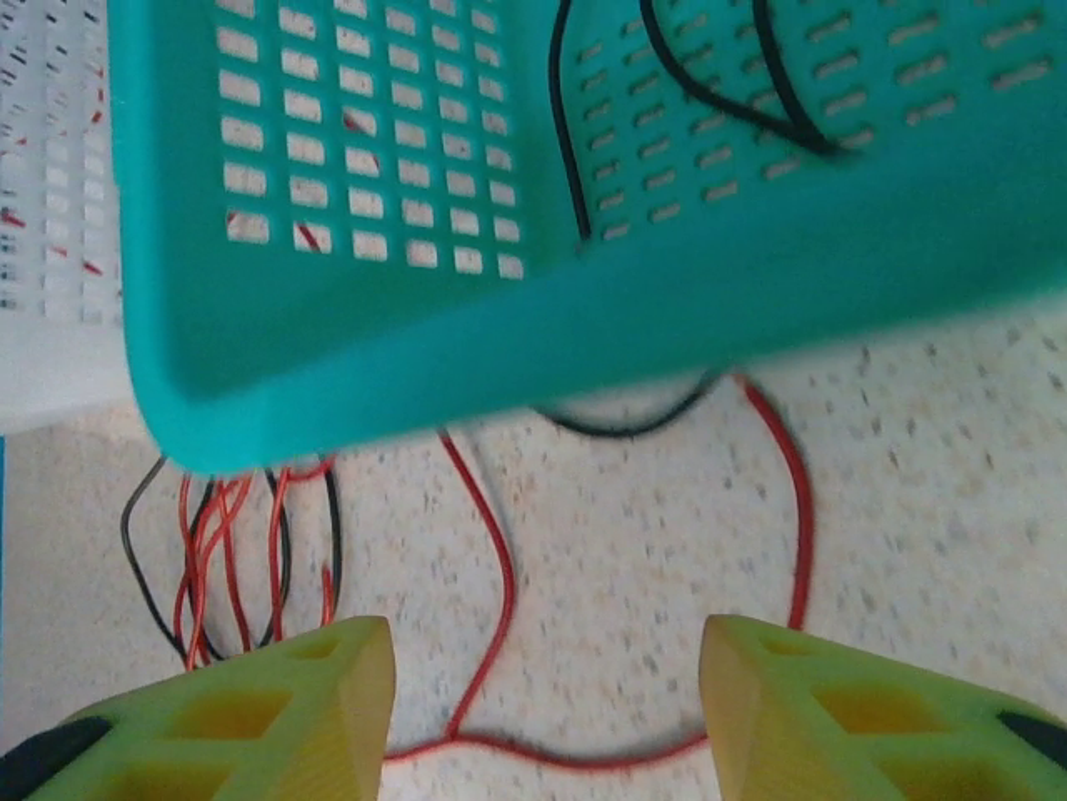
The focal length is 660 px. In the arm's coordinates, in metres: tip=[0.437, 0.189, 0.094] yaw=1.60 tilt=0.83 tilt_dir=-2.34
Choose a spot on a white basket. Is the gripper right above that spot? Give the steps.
White basket: pixel (60, 274)
Going straight down, the gripper lands at: (748, 575)
Gap right in the picture: about -0.226 m
Gap up in the picture: about 0.101 m
Picture right, in the arm's axes = (cos(yaw), sin(yaw)) = (cos(1.60), sin(1.60)) = (-0.029, 1.000)
Picture up, in the arm's axes = (-sin(yaw), cos(yaw)) = (-1.000, -0.029)
Move = gap right * picture right + gap up * picture up = -0.226 * (-0.029, 1.000) + 0.101 * (-1.000, -0.029) = (-0.094, -0.229) m
Goal = tip + move = (0.437, 0.189) + (-0.094, -0.229) = (0.343, -0.040) m
Length of the move = sqrt((-0.094)^2 + (-0.229)^2) = 0.248 m
Lined up (within 0.02 m)? 0.248 >= 0.02, so no
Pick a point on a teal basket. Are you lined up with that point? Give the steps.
Teal basket: pixel (357, 259)
Going straight down, the gripper lands at: (748, 575)
Gap right in the picture: about -0.063 m
Gap up in the picture: about 0.074 m
Picture right, in the arm's axes = (cos(yaw), sin(yaw)) = (cos(1.60), sin(1.60)) = (-0.029, 1.000)
Picture up, in the arm's axes = (-sin(yaw), cos(yaw)) = (-1.000, -0.029)
Move = gap right * picture right + gap up * picture up = -0.063 * (-0.029, 1.000) + 0.074 * (-1.000, -0.029) = (-0.072, -0.065) m
Goal = tip + move = (0.437, 0.189) + (-0.072, -0.065) = (0.365, 0.124) m
Length of the move = sqrt((-0.072)^2 + (-0.065)^2) = 0.097 m
Lined up (within 0.02 m)? 0.097 >= 0.02, so no
